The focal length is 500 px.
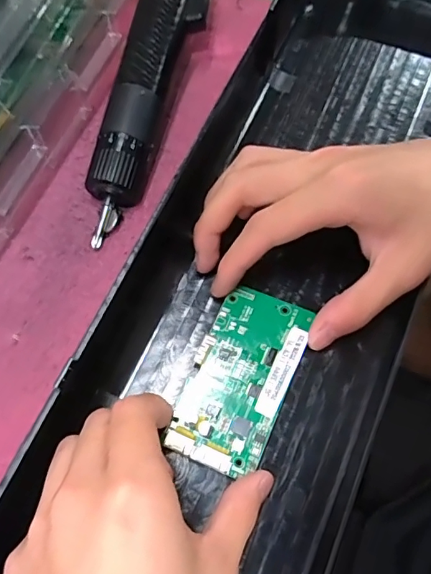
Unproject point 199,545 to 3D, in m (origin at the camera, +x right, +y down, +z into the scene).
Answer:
(-0.006, 0.097, 0.178)

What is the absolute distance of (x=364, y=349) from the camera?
0.262m

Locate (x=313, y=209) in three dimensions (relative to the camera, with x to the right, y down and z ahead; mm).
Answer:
(45, -35, 241)

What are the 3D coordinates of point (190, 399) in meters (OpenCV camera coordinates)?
(-0.013, 0.057, 0.246)

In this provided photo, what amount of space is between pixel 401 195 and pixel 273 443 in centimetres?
13.1

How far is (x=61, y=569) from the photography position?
0.509 ft

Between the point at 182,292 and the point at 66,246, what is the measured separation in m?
0.077

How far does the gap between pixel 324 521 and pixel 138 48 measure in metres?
0.282

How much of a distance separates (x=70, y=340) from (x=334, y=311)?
0.140 m

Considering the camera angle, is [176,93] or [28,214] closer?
[28,214]

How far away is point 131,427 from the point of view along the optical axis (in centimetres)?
18.9

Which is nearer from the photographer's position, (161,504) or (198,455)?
(161,504)

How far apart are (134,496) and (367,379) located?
0.477 feet

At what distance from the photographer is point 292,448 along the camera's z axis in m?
0.244

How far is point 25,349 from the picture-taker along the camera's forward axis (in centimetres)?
26.3

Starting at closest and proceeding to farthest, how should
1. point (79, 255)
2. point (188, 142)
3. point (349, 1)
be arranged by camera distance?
point (79, 255), point (188, 142), point (349, 1)

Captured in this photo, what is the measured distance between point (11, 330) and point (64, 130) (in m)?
0.144

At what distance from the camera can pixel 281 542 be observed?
22.4 cm

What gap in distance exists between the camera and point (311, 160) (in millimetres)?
255

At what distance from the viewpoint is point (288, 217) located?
0.247 metres

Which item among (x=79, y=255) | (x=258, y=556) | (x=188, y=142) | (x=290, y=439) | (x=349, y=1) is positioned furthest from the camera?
(x=349, y=1)

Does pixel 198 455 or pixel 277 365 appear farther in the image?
pixel 277 365

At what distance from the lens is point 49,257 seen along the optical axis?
29.0 centimetres
